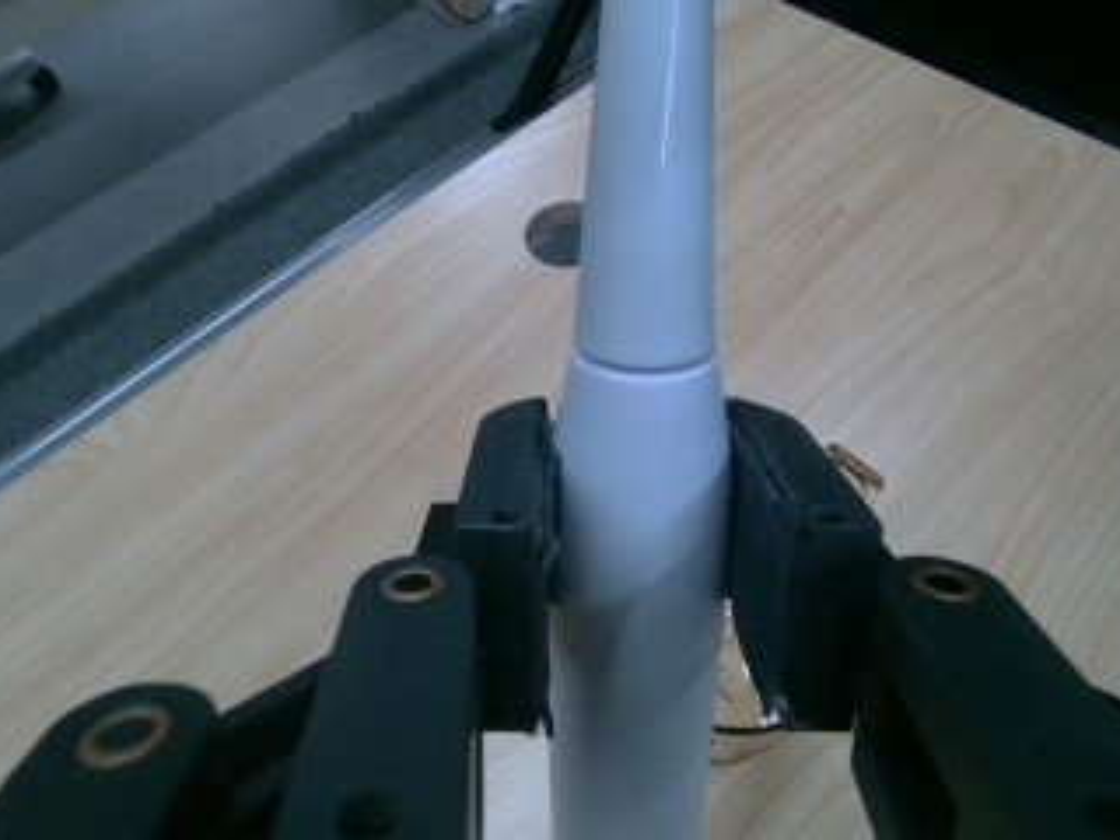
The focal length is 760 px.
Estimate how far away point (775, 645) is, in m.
0.079
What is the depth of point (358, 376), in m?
0.379
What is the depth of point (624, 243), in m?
0.082
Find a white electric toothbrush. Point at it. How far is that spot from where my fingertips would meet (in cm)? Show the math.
Where the fingertips would meet: at (621, 470), depth ≈ 11.4 cm
White electric toothbrush: at (642, 414), depth ≈ 8.5 cm
Ahead = object depth - fingertip depth = 8.5 - 11.4 = -2.9 cm
Right of the fingertips ≈ 0.0 cm
Down from the fingertips ≈ -0.8 cm
Distance = sqrt(ahead^2 + right^2 + down^2) = sqrt((-2.9)^2 + 0.0^2 + (-0.8)^2) = 3.0 cm
